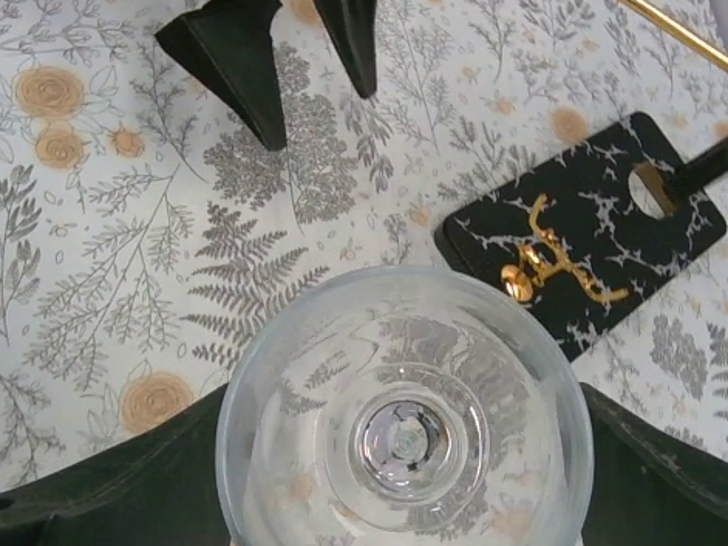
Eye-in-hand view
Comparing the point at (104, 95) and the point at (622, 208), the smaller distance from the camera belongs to the point at (104, 95).
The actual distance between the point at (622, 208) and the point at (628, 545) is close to 0.45 m.
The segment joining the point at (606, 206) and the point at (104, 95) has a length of 0.38 m.
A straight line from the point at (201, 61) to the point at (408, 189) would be 0.19 m long.
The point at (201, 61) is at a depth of 0.32 m.
